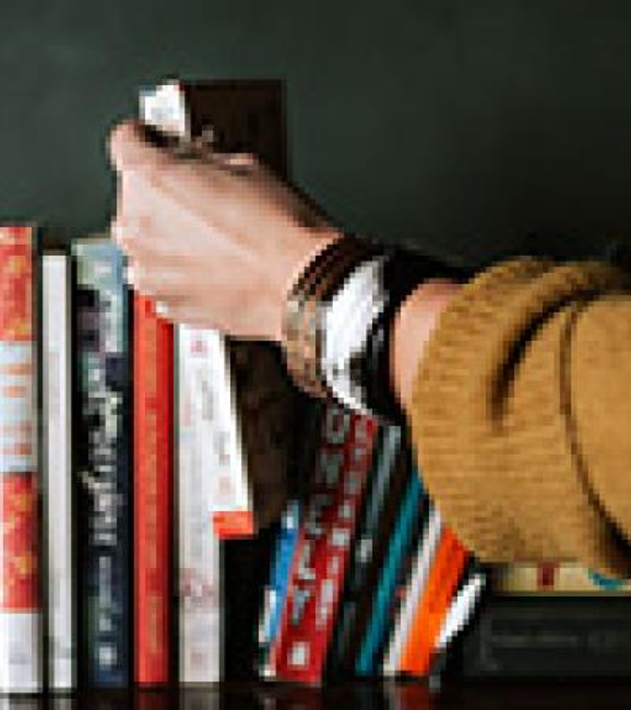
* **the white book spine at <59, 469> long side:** 0.2 m
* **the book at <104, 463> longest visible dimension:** 0.2 m
